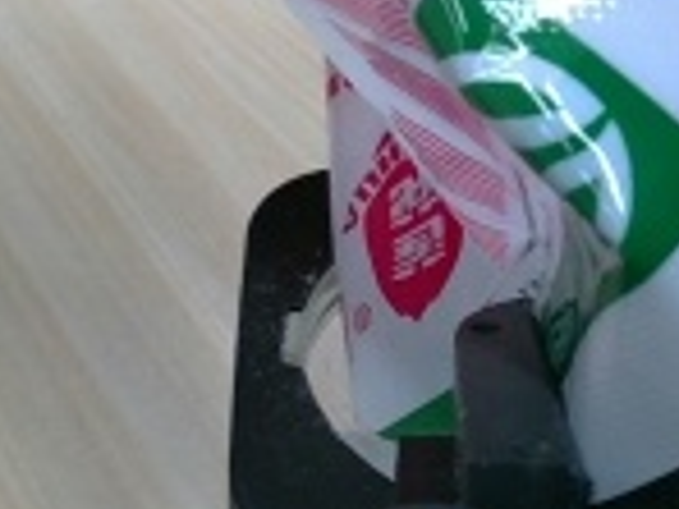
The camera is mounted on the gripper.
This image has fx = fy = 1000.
Of the spot at pixel [470, 38] and the spot at pixel [208, 103], which sits deeper in the scene?
(a) the spot at pixel [470, 38] (b) the spot at pixel [208, 103]
-> b
closer one? the spot at pixel [286, 98] / the spot at pixel [112, 199]
(a) the spot at pixel [112, 199] (b) the spot at pixel [286, 98]
-> a
Which is nearer in depth, the spot at pixel [217, 479] or the spot at pixel [318, 121]?
(a) the spot at pixel [217, 479] (b) the spot at pixel [318, 121]
-> a
In the actual world, the spot at pixel [112, 199] is how far from the spot at pixel [470, 38]?
(a) 13.5cm (b) 20.0cm
-> b
I'd like the distance from the camera to the spot at pixel [598, 11].
(a) 4.2cm (b) 8.3cm (c) 1.1cm (d) 2.1cm
-> b
Could you tell me how far apart the spot at pixel [286, 98] and the spot at pixel [208, 103] really are?
-> 2.4cm
